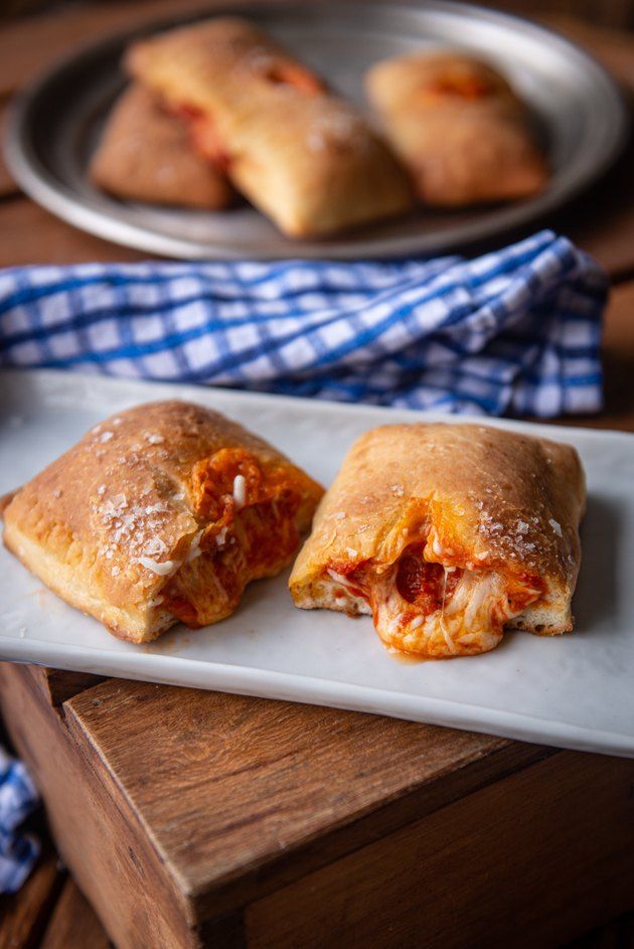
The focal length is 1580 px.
What's the camera's distance to the pastry with melted cheese at [448, 536]?
Answer: 51.0 cm
Hey, how wide's the pastry with melted cheese at [448, 536]?
Answer: 9.3 cm
